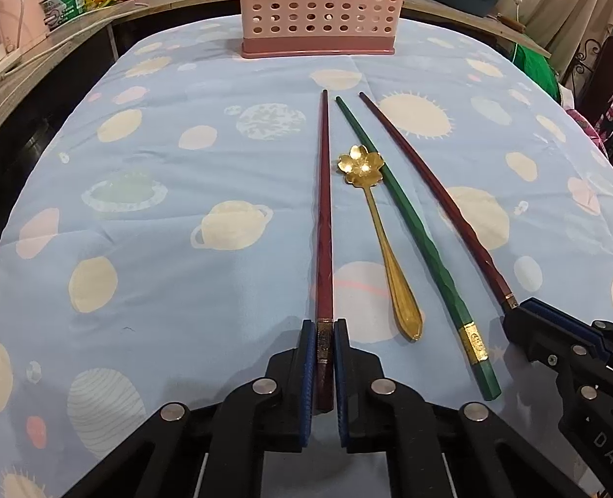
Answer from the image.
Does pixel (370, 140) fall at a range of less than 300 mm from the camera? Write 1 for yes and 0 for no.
1
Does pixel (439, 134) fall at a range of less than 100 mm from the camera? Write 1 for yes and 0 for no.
0
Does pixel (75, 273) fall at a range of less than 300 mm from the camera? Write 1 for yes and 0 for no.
1
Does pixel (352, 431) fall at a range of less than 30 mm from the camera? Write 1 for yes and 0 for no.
0
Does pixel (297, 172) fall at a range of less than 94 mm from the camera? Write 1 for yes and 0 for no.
0
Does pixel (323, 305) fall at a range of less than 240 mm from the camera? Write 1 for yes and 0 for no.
1
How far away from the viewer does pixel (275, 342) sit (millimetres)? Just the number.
126
